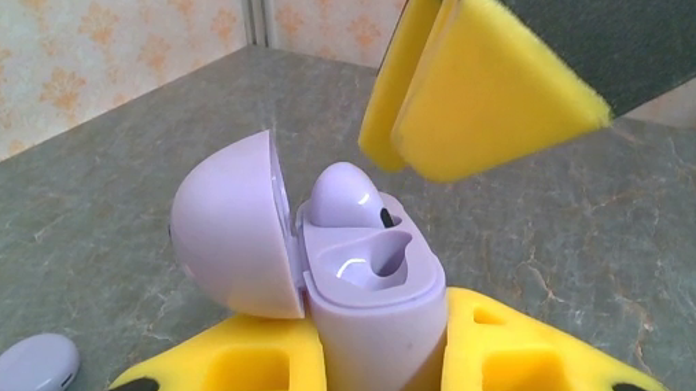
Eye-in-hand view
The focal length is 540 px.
Suppose the right arm holds the earbud at column 345, row 199 and the left arm holds the lilac puck, each across its width. Which arm has its fingers farther apart, left arm or right arm?
Left arm

Which would be more likely to stick out past the edges of a small coaster if placed on it, the lilac puck or the earbud at column 345, row 199?
The lilac puck

Which way, right or left, would the earbud at column 345, row 199 travel in the picture if someone kicked it straight at the lid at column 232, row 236?
Left

If this photo were flipped horizontally, which side would the lid be on, right or left?
Right

Where would you grab the lilac puck, its left or right side, to pull it out toward the nearest side edge of the image?
Left

Someone meant to say 'the left one' of the earbud at column 345, row 199 and the lilac puck, as the camera sees them, but said 'the right one' by mistake. Which did they intend, the earbud at column 345, row 199 or the lilac puck?
The lilac puck

